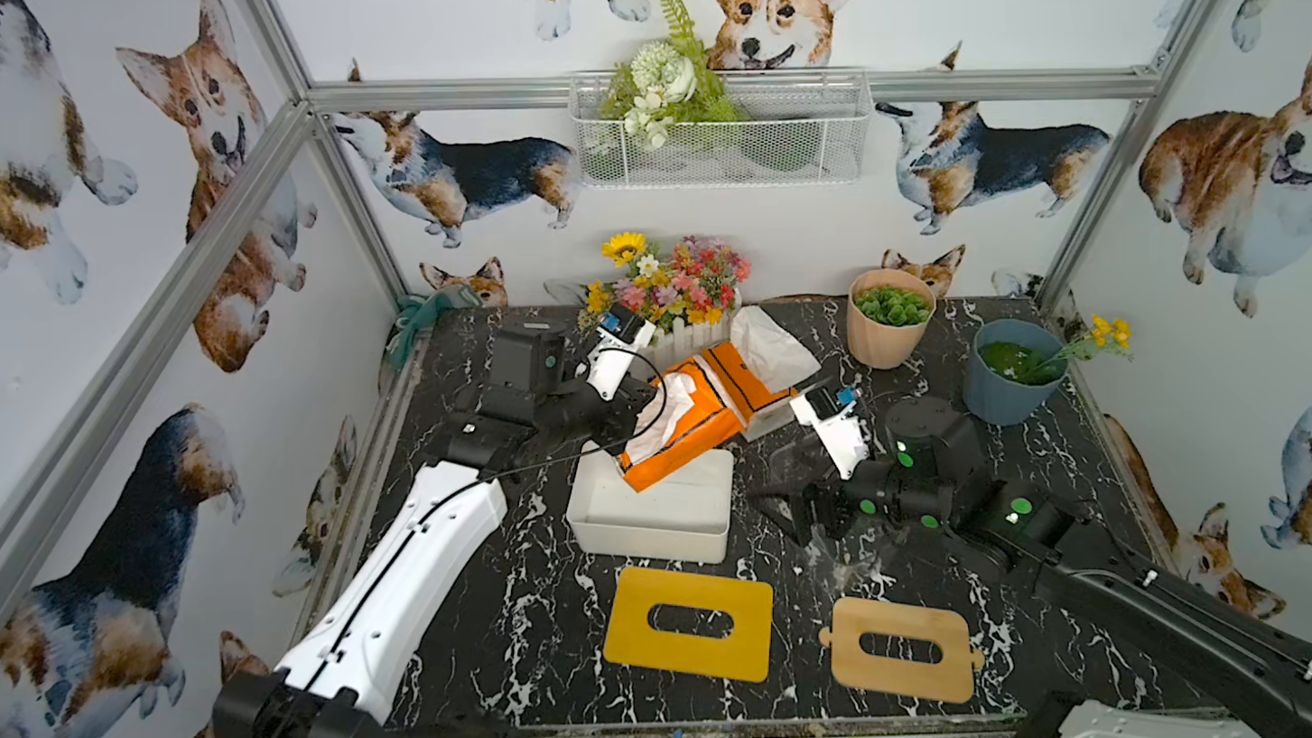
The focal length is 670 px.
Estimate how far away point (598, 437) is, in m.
0.701
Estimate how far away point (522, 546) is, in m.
0.945
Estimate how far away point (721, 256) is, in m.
1.068
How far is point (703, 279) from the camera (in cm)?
105.0
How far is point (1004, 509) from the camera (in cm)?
55.1
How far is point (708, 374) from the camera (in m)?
0.792
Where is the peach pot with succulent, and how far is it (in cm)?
(888, 312), 103.9 cm
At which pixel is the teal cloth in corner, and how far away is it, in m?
(414, 312), 1.208 m
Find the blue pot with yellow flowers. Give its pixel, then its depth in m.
(1010, 370), 1.049 m
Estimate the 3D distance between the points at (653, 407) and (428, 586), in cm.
35.9
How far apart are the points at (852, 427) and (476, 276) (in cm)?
83.2
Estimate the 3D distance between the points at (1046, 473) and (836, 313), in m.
0.436
